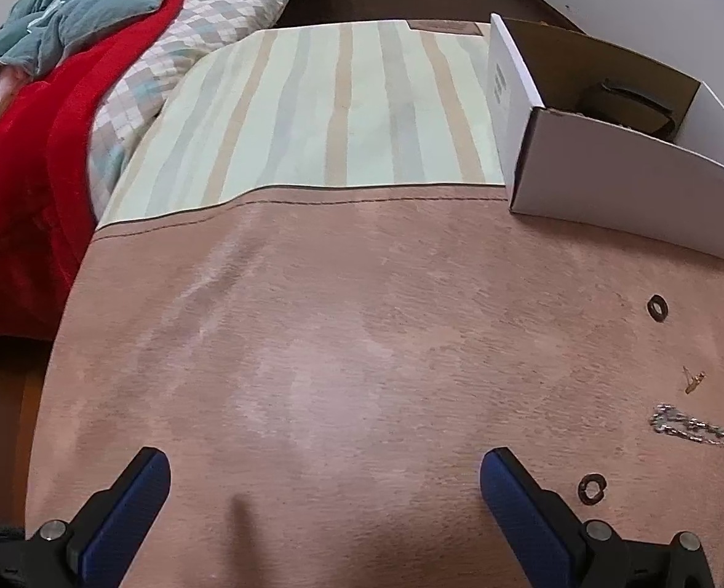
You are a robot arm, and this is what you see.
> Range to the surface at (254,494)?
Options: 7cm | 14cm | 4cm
14cm
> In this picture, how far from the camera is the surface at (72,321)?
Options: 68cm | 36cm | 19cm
19cm
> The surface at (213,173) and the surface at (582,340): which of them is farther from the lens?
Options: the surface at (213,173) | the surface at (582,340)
the surface at (213,173)
